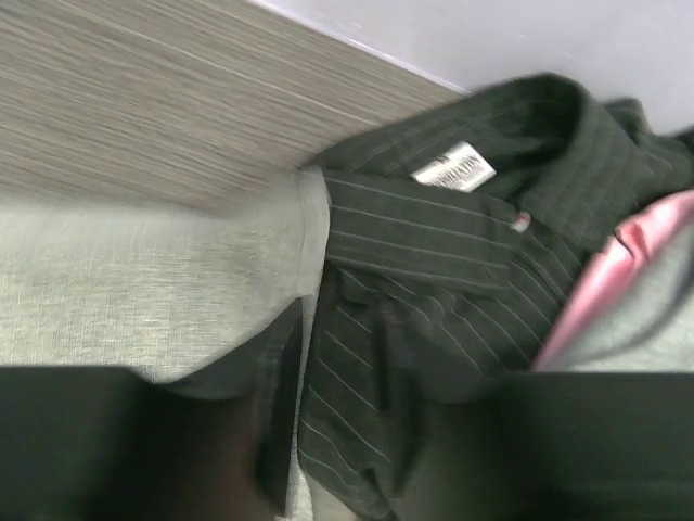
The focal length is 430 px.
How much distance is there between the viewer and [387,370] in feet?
0.34

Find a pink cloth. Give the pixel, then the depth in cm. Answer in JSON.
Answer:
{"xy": [607, 282], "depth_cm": 22.2}

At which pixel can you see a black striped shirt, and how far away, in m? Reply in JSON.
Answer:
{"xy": [434, 250], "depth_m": 0.201}

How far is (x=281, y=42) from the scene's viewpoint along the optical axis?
225mm

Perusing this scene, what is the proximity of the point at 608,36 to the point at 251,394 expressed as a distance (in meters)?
0.22

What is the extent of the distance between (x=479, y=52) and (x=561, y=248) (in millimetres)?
110

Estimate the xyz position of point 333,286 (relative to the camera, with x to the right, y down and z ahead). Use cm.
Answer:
(-0.7, 1.2, 19.7)

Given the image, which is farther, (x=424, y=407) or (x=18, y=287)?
(x=18, y=287)

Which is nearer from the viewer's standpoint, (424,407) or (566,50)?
(424,407)

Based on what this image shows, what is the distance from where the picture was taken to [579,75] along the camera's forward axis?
0.21m

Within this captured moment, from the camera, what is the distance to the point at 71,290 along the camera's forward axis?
18.9cm

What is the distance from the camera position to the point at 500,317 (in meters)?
0.21

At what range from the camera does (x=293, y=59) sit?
0.23m

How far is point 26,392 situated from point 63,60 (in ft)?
0.73

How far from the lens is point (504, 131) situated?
0.23m

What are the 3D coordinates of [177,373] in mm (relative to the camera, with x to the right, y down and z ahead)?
(-78, 52, 193)

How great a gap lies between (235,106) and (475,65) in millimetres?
130

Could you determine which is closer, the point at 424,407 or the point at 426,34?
the point at 424,407

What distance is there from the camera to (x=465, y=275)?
20.5 centimetres
